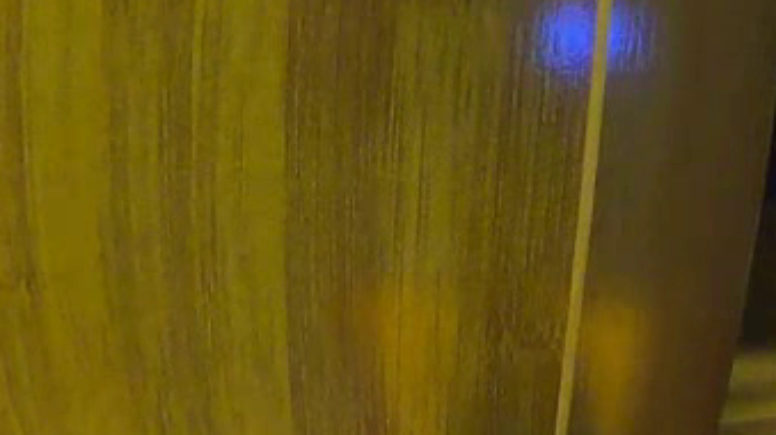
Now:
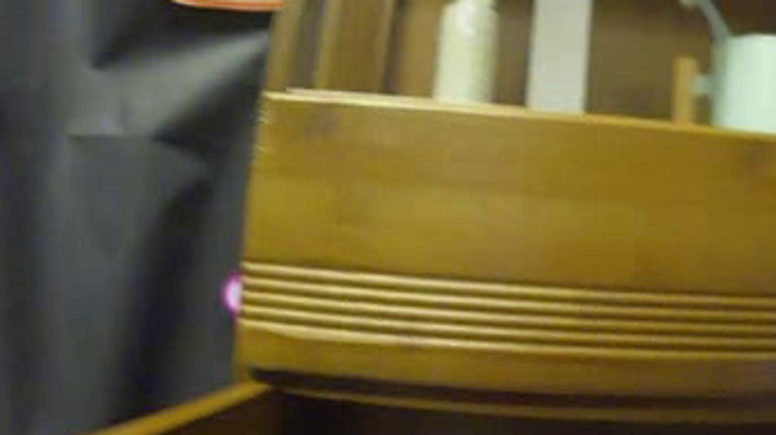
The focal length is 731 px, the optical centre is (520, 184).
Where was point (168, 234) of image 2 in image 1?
out of view
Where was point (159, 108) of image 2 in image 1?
out of view
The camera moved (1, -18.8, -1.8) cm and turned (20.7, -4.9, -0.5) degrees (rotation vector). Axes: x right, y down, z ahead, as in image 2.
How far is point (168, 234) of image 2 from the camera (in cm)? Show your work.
Same point in image 1: out of view, so can't triangulate
Depth ≈ 68.0 cm
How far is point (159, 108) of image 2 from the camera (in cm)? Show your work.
Same point in image 1: out of view, so can't triangulate
Depth ≈ 68.5 cm
